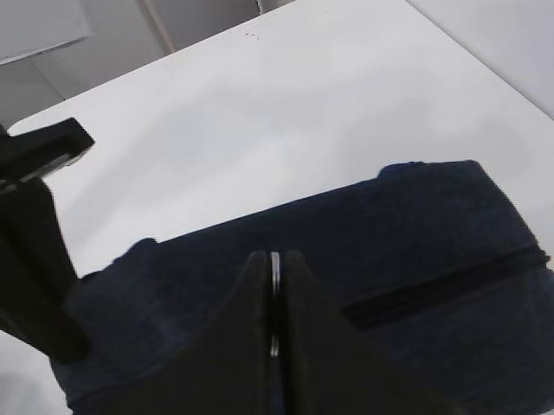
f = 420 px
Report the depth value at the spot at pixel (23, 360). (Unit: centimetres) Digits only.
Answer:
41.8
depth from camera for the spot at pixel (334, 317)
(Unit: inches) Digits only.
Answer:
3.3
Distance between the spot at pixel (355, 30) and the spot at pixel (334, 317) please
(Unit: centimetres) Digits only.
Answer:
58.3
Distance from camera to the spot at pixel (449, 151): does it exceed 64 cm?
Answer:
No.
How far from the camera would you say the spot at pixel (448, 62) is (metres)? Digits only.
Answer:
0.516
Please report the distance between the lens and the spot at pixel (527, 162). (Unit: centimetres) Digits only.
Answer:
40.9
